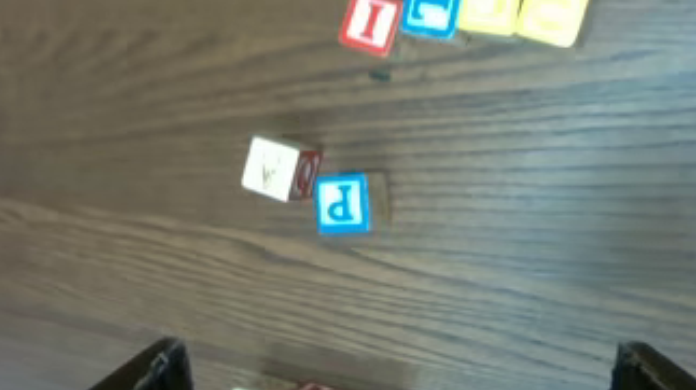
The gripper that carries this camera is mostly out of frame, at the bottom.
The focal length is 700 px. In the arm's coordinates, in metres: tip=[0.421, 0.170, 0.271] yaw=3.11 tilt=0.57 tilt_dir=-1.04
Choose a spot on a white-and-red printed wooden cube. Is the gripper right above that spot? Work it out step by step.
White-and-red printed wooden cube: pixel (376, 9)
Where the gripper would land: (575, 215)
Gap right in the image ≈ -0.099 m
Gap up in the image ≈ 0.107 m
Image right, in the arm's axes = (cos(yaw), sin(yaw)) = (cos(3.11), sin(3.11)) = (-1.000, 0.032)
Image up, in the arm's axes = (-sin(yaw), cos(yaw)) = (-0.032, -1.000)
Move = gap right × image right + gap up × image up = -0.099 × (-1.000, 0.032) + 0.107 × (-0.032, -1.000) = (0.096, -0.110) m
New position = tip + move = (0.421, 0.170) + (0.096, -0.110) = (0.517, 0.060) m
Distance to move = √(0.096² + (-0.110)²) = 0.146 m
Lined up (within 0.02 m)? 0.146 ≥ 0.02, so no
